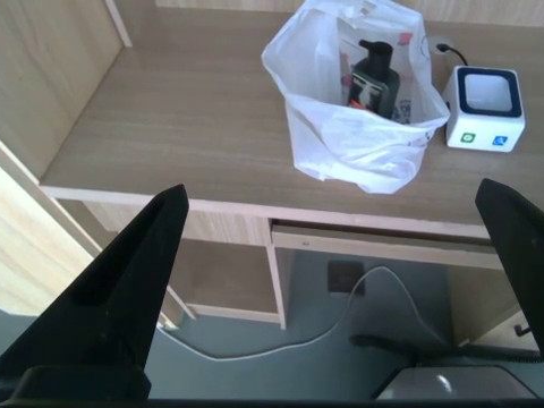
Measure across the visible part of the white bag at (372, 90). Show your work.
True size: about 21.0 cm
Edge pixels: (287, 114), (430, 74)
Size in the image = sqrt((430 - 287)^2 + (114 - 74)^2) = 148 px
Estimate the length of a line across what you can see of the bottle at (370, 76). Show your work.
True size: about 6.4 cm
Edge pixels: (352, 72), (400, 83)
Size in the image = sqrt((400 - 352)^2 + (83 - 72)^2) = 49 px
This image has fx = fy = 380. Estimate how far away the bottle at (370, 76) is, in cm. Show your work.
Depth = focal length * true size / size in the image = 380 * 6.4 / 49 = 49.6 cm
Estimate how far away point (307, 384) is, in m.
1.005
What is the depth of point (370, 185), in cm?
46.4
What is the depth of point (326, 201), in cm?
49.2
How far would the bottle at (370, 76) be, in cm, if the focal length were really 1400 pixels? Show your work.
Depth = focal length * true size / size in the image = 1400 * 6.4 / 49 = 182.9 cm
